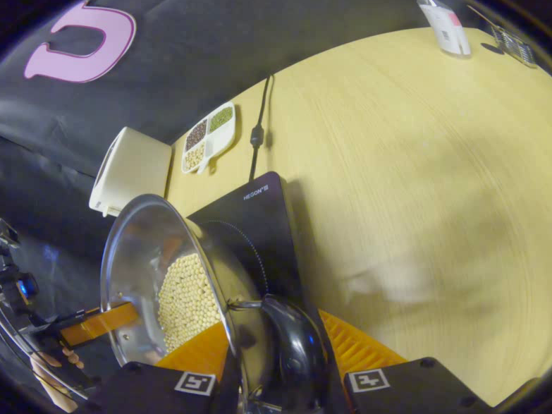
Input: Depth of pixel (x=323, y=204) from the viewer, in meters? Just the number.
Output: 0.241
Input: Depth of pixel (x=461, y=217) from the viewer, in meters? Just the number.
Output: 0.149
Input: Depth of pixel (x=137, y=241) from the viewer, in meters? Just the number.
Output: 0.239
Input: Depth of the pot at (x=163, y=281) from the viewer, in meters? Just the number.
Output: 0.244
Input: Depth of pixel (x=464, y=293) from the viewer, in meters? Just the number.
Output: 0.125
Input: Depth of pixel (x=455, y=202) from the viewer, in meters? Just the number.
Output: 0.157
